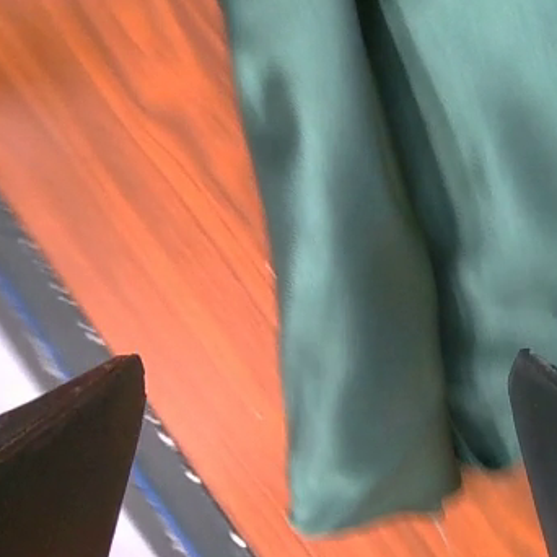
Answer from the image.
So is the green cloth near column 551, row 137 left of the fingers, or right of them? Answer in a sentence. The lateral correction needed for the green cloth near column 551, row 137 is to the right.
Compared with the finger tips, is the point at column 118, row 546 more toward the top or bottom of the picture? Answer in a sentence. The point at column 118, row 546 is nearer the bottom of the picture than the finger tips.
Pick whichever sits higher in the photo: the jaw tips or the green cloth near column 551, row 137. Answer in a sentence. In the photo, the green cloth near column 551, row 137 appears higher than the jaw tips.
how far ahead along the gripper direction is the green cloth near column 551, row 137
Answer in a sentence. Ignoring sideways offset, the green cloth near column 551, row 137 is ahead of the fingertips along the tool axis by 39 millimeters.
